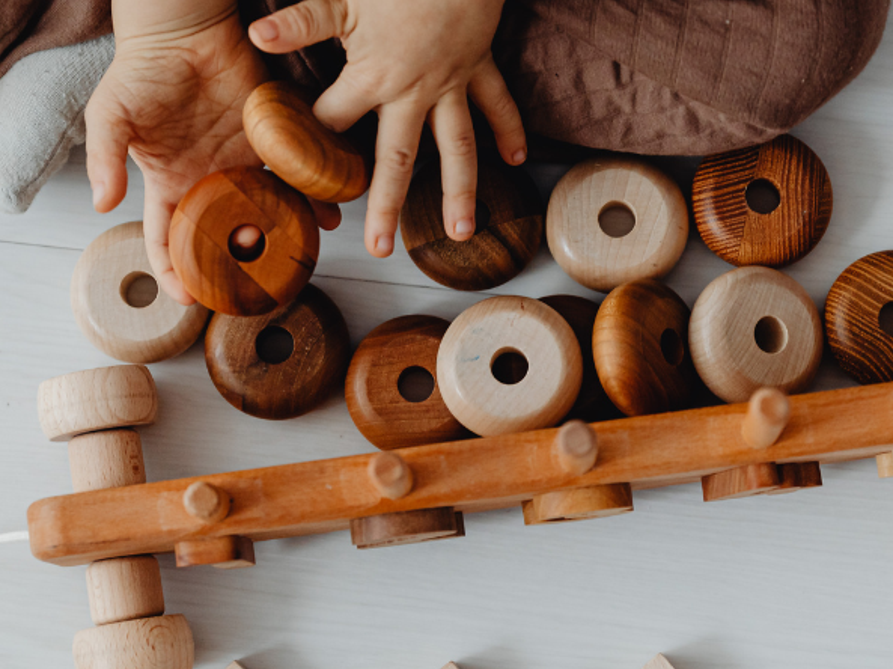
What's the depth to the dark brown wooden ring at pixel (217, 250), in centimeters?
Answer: 55.3 cm
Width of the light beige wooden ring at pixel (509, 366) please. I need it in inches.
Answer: 2.0 in
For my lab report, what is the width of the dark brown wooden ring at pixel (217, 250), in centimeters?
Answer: 5.0 cm
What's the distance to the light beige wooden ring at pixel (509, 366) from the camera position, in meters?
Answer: 0.598 m
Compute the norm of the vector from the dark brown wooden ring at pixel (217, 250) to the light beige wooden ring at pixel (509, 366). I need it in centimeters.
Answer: 11.4 cm
